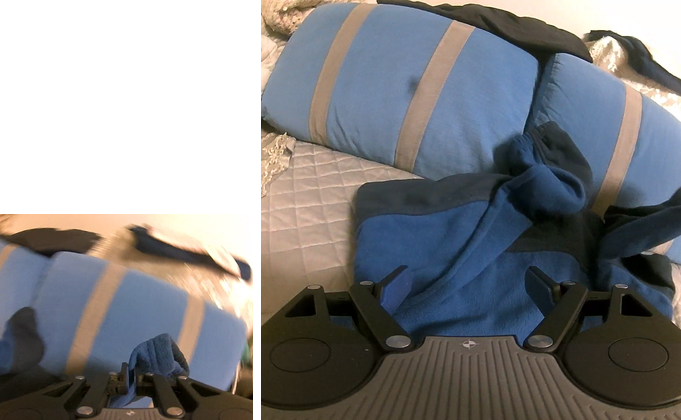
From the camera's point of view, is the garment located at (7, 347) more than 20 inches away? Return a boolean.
False

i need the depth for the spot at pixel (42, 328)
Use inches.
I'd estimate 12.7 inches.

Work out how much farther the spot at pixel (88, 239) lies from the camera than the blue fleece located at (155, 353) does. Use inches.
The spot at pixel (88, 239) is farther by 10.7 inches.

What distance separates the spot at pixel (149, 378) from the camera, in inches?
About 3.7 inches.

